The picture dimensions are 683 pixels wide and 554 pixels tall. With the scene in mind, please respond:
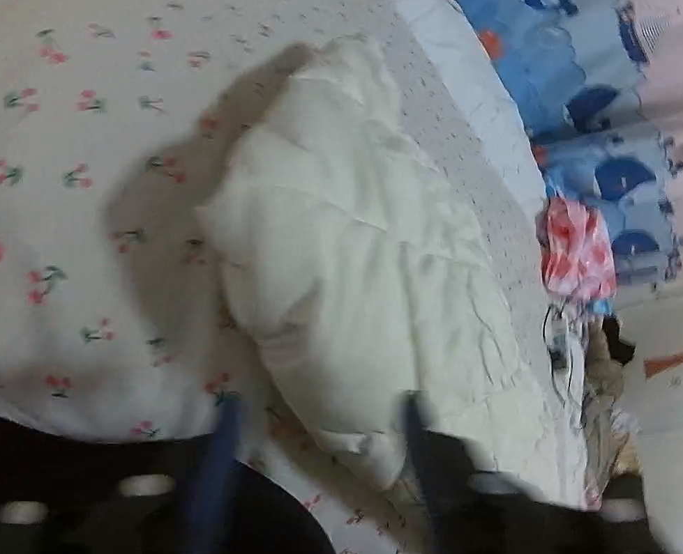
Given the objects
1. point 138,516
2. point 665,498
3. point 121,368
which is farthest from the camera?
point 665,498

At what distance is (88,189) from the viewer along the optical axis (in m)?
0.144

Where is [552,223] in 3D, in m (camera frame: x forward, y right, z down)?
(1.048, 0.561, -0.148)

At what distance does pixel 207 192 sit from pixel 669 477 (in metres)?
1.972

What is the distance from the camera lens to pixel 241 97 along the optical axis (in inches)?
9.43

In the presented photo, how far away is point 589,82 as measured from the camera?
103.1 cm

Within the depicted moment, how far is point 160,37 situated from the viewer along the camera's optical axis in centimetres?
18.6

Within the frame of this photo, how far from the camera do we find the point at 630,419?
4.865 feet

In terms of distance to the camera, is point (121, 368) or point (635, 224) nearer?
point (121, 368)

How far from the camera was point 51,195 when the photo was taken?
12.9 centimetres

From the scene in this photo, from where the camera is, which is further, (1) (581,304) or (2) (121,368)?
(1) (581,304)

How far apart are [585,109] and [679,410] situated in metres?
1.301

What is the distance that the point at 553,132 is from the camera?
121.5 centimetres

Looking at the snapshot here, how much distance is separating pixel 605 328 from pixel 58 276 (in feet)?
6.462

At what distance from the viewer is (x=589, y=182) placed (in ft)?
3.766

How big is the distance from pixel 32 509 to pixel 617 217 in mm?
1671

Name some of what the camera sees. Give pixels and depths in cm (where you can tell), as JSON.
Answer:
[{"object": "blue whale-print cloth", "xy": [550, 7], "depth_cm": 88.4}, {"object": "cream padded garment", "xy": [355, 251]}, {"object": "pink patterned cloth", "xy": [578, 251], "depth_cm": 105.4}, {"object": "cherry-print bedspread", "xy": [27, 146], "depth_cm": 11.9}]

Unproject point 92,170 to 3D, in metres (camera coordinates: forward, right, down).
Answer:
(0.146, -0.097, -0.043)
